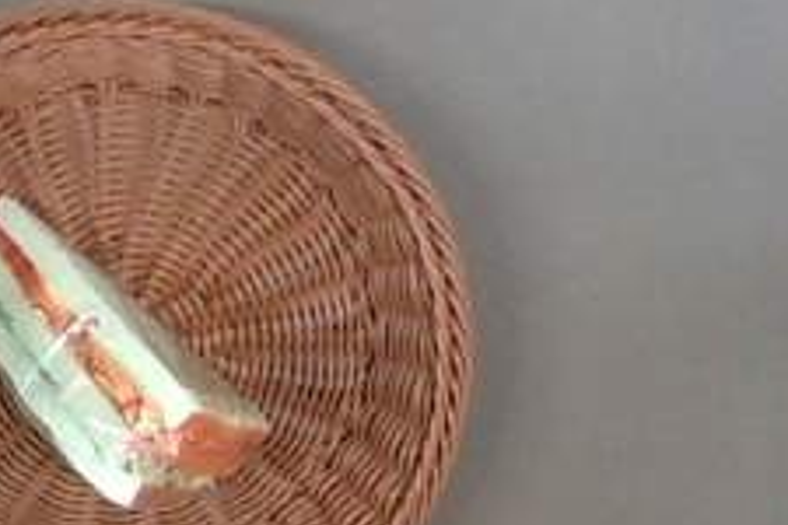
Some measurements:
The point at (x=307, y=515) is 2.6 cm above the table.
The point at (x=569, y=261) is 0.0 cm above the table.
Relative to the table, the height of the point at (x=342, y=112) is 5.0 cm.
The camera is 58.9 cm above the table.
